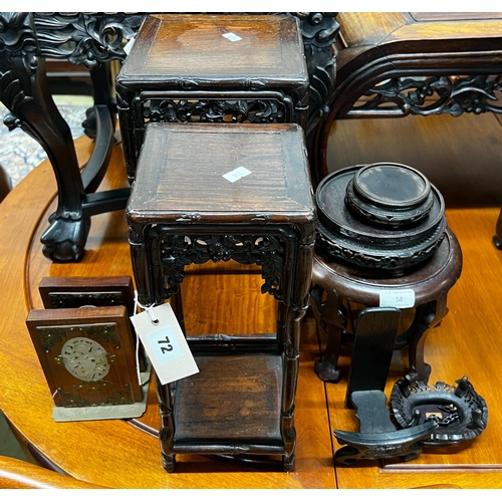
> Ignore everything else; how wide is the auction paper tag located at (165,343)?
0.06 meters.
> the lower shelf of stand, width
0.21 meters.
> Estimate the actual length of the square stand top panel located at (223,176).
0.24 meters.
